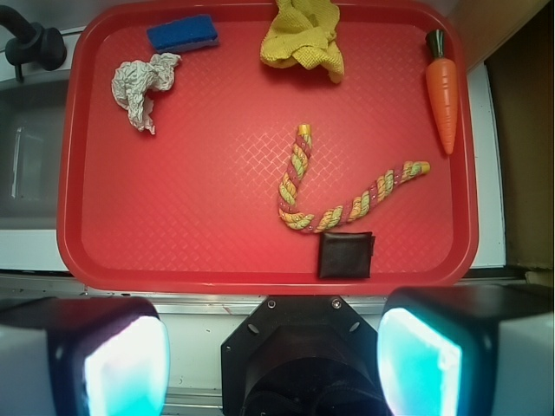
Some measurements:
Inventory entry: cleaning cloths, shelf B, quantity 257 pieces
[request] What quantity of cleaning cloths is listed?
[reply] The entry lists 257 pieces.
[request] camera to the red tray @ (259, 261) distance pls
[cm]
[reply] 29.1
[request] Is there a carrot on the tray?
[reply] Yes, there is a carrot on the right side of the tray.
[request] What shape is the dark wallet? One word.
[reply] Square
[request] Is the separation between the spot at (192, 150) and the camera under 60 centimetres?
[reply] yes
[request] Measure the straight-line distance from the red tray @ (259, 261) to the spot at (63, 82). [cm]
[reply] 31.7
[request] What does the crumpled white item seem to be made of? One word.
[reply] Paper
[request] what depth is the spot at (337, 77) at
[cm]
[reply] 28.8
